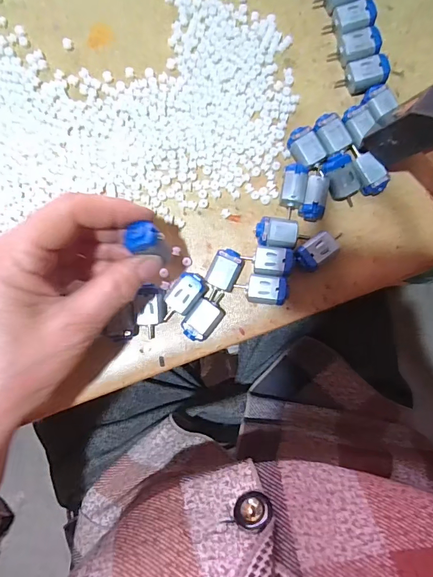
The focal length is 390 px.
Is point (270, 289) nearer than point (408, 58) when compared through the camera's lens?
Yes

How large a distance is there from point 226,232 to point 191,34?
14.2 centimetres

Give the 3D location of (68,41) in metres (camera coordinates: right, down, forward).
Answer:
(-0.104, -0.173, 0.275)

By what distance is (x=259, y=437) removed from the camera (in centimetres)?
34.3

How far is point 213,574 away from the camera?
0.717 ft

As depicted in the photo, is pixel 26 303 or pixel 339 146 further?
pixel 339 146

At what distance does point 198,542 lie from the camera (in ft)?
0.768

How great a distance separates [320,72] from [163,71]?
11.1 centimetres

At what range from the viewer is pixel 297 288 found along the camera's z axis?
0.914 ft

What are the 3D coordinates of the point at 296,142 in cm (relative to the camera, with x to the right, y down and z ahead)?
(5.5, -9.9, 26.7)

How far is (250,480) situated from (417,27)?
0.349 meters

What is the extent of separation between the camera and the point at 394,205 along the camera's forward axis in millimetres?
278

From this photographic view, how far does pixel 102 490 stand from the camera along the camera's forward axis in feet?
1.161

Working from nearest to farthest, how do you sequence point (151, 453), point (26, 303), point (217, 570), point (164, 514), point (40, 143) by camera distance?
point (26, 303), point (217, 570), point (164, 514), point (40, 143), point (151, 453)

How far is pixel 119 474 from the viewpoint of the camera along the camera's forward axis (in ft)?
1.154

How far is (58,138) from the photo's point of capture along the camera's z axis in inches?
10.74

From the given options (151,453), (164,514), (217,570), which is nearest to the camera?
(217,570)

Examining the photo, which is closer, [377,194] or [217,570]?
[217,570]

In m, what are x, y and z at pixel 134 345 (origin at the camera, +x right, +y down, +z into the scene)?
(-0.056, 0.040, 0.271)

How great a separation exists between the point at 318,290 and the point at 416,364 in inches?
34.59

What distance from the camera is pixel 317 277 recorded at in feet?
0.910

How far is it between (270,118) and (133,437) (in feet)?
0.980

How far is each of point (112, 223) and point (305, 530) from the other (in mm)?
214
